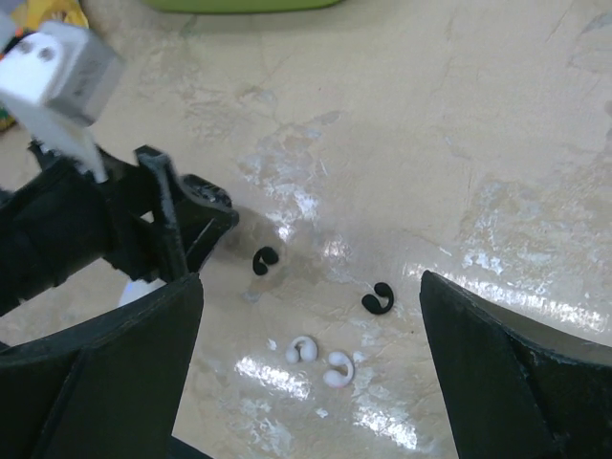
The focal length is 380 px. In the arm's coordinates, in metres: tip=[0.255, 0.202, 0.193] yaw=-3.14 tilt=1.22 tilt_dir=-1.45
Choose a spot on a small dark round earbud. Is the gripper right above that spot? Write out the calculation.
Small dark round earbud: at (383, 291)
Where the gripper would land: (380, 321)
Error right in the picture ≈ 0.005 m
Error up in the picture ≈ 0.023 m
Picture right, in the arm's axes = (cos(yaw), sin(yaw)) = (cos(-3.14), sin(-3.14)) = (-1.000, -0.002)
Picture up, in the arm's axes = (-sin(yaw), cos(yaw)) = (0.002, -1.000)
Move = error right × picture right + error up × picture up = 0.005 × (-1.000, -0.002) + 0.023 × (0.002, -1.000) = (-0.005, -0.023) m
Goal = tip + move = (0.255, 0.202) + (-0.005, -0.023) = (0.250, 0.179) m
Distance to move = √((-0.005)² + (-0.023)²) = 0.024 m
Lined up (within 0.02 m)? 0.024 ≥ 0.02, so no
